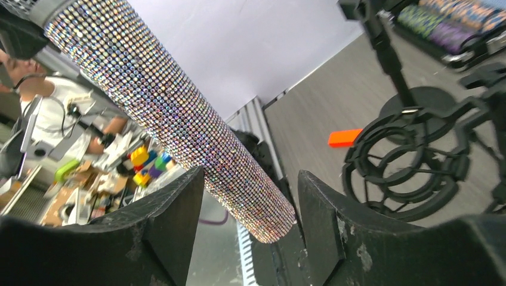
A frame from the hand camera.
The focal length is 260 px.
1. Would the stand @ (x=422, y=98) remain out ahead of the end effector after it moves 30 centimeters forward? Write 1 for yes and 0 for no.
0
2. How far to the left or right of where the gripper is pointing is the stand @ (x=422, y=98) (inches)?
Right 10.4 inches.
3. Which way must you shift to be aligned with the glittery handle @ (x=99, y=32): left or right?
Left.
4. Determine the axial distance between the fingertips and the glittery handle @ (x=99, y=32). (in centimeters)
2.6 centimeters.
